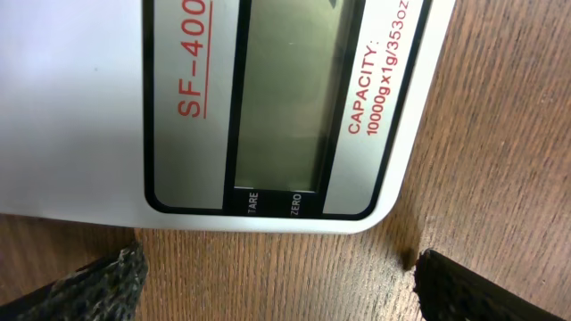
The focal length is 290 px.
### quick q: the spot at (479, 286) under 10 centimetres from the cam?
Yes

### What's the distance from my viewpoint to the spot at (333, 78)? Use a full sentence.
The z-distance from the camera to the spot at (333, 78) is 6.2 centimetres.

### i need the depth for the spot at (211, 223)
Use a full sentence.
The camera's distance to the spot at (211, 223) comes out to 6.9 centimetres.

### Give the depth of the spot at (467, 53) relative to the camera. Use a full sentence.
In this image, the depth of the spot at (467, 53) is roughly 7.8 centimetres.

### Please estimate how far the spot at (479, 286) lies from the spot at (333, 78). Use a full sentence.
The distance from the spot at (479, 286) to the spot at (333, 78) is 6.1 centimetres.

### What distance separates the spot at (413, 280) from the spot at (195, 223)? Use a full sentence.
In the real scene, the spot at (413, 280) and the spot at (195, 223) are separated by 8.1 centimetres, point to point.

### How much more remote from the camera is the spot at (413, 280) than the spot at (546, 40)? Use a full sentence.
The distance from the camera to the spot at (413, 280) minus the distance to the spot at (546, 40) comes out to 2.7 centimetres.

